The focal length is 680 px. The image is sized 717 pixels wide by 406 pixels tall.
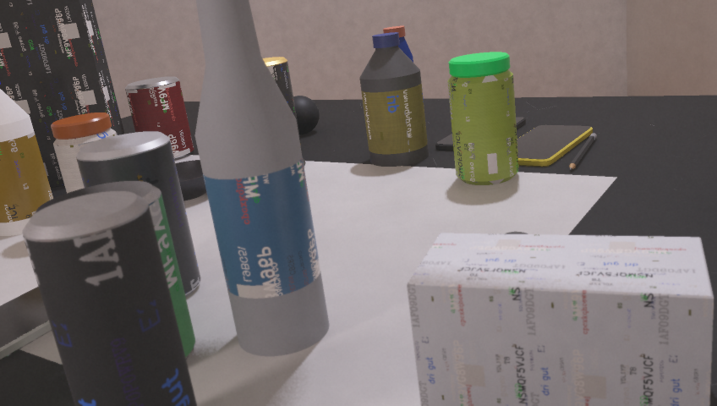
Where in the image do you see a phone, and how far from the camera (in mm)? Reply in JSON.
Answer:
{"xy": [549, 144], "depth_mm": 761}

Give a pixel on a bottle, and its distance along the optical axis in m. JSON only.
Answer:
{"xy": [393, 105], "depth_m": 0.762}

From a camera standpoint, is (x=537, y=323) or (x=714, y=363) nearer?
(x=537, y=323)

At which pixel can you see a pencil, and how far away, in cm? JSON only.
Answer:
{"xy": [582, 150], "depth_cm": 72.6}

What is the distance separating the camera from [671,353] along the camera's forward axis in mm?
292

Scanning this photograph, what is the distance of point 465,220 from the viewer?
59.7 cm

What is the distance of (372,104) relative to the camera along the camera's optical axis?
2.533 feet

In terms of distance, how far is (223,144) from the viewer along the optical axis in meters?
0.38

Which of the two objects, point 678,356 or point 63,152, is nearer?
point 678,356

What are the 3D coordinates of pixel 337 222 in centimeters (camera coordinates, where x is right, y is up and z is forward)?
(-1.9, -1.8, 63.5)

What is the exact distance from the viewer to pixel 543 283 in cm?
30.7

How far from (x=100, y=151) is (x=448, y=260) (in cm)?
26.5

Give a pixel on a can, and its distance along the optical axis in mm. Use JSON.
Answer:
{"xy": [161, 112], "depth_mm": 932}

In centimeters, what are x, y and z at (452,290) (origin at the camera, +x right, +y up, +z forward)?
(4.4, -4.1, 31.9)

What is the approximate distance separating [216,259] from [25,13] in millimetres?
469

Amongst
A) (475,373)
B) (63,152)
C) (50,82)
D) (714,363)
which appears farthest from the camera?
(50,82)

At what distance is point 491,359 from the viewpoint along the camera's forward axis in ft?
1.06

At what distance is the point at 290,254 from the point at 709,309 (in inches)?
8.77

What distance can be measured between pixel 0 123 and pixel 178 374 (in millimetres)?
495

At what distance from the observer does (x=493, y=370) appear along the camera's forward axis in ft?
1.07

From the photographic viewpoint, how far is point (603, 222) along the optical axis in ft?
1.81
